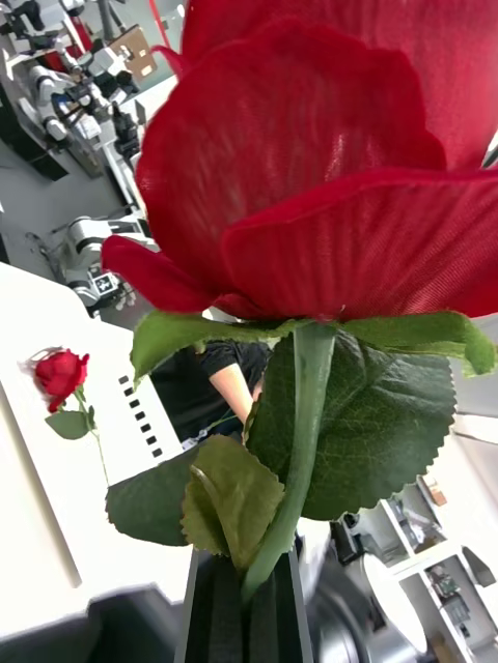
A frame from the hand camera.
The distance from the camera to point (53, 136) is 3.58 m.
Given point (59, 83) and point (151, 408), the farther one from the lens is point (59, 83).
Seen from the camera, point (51, 585) lies at a depth of 0.46 m.
